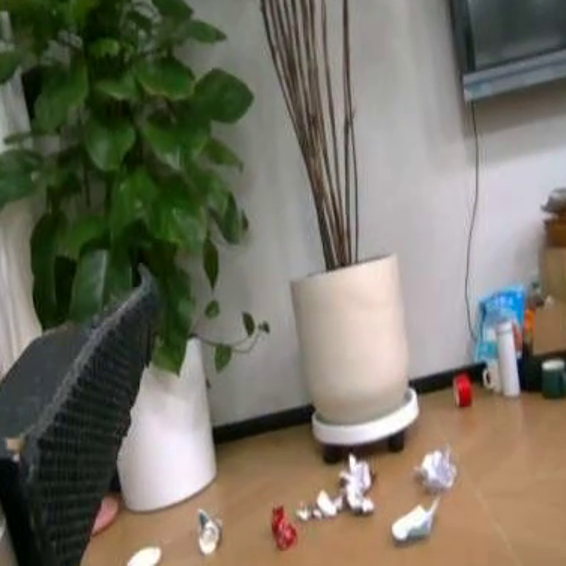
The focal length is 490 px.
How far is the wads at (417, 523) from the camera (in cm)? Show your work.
Actual span ≈ 11.4 cm
Edges: (391, 536), (436, 514)
Span in the image = √((436 - 391)² + (536 - 514)²) = 50 px
Distance = focal length × actual span / span in the image = 490 × 11.4 / 50 = 111.7 cm
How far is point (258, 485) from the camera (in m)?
1.654
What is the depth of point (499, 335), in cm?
185.8
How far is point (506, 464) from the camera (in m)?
1.394
